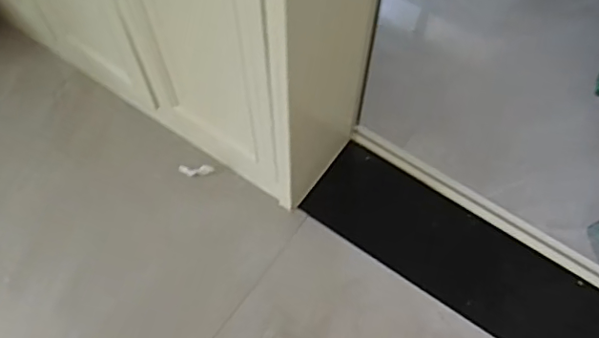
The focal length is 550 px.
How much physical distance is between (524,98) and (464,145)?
7.79 inches

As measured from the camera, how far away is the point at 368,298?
50.61 inches

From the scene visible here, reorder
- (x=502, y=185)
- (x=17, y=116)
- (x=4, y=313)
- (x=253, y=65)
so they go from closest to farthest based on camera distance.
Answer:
(x=253, y=65) → (x=4, y=313) → (x=502, y=185) → (x=17, y=116)

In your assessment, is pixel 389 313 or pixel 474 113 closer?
pixel 389 313

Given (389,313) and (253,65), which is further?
(389,313)

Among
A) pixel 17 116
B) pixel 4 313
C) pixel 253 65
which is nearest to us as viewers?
pixel 253 65

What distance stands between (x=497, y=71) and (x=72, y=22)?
1.185m

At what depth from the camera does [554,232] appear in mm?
1353

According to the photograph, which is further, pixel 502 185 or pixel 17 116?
pixel 17 116

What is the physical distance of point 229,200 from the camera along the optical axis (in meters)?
1.375

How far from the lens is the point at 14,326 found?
122.6 cm

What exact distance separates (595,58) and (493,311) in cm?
81.7

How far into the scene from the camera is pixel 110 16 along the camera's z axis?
3.826 ft

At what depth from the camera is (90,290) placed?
4.159ft

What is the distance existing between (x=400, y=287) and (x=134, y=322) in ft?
2.024

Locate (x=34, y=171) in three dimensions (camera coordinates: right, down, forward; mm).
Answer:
(-684, 6, 1417)

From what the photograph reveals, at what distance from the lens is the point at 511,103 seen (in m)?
1.409

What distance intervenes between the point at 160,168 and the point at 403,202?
24.81 inches

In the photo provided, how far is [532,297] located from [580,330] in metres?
0.124

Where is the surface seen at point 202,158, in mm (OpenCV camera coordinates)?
(-254, -29, 1438)

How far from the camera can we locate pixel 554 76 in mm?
1548

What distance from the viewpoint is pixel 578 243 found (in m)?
1.342

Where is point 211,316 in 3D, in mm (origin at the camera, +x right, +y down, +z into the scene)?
(-201, 336, 1251)
